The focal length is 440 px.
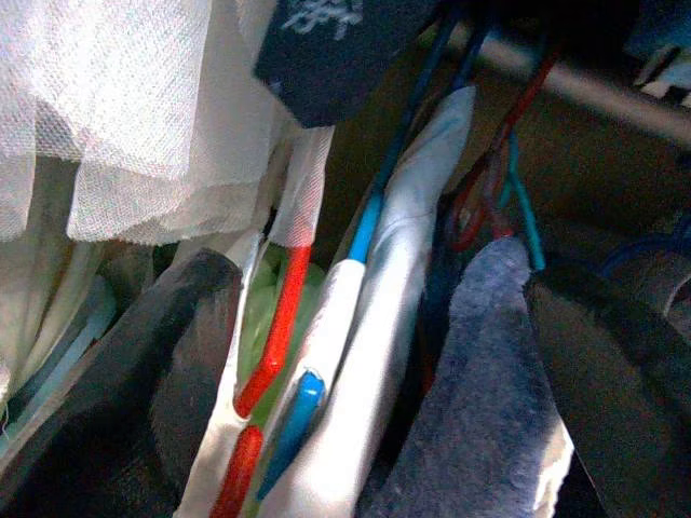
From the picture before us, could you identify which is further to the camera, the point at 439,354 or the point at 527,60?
the point at 527,60

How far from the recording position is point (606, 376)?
71 millimetres

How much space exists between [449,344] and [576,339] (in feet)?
0.152

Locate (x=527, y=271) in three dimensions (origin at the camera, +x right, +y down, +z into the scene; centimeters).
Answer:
(4.9, 0.4, 11.8)

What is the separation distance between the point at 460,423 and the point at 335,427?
0.031 metres

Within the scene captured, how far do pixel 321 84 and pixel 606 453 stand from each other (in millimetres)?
85

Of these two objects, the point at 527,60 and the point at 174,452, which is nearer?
the point at 174,452

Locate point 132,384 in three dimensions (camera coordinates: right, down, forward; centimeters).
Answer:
(-2.8, 1.7, 5.7)

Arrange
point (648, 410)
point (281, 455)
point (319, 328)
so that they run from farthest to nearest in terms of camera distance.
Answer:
point (319, 328) → point (281, 455) → point (648, 410)

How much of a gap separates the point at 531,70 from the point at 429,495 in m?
0.186

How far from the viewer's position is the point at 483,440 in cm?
9.9

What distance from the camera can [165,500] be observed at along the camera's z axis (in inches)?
2.67

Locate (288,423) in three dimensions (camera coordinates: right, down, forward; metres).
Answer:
(-0.014, 0.043, 0.113)

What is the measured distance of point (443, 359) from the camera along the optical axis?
12.2cm

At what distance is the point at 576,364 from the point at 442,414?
0.043 m

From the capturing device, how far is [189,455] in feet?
0.245

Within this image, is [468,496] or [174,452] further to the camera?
[468,496]

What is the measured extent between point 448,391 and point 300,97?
3.21 inches

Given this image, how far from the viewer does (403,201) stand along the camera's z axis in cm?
17.2

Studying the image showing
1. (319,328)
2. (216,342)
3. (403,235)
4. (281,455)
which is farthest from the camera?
(403,235)

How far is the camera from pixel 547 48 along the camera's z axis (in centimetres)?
19.9

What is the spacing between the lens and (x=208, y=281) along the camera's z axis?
8.4cm

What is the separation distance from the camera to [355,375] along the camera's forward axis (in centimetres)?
12.0
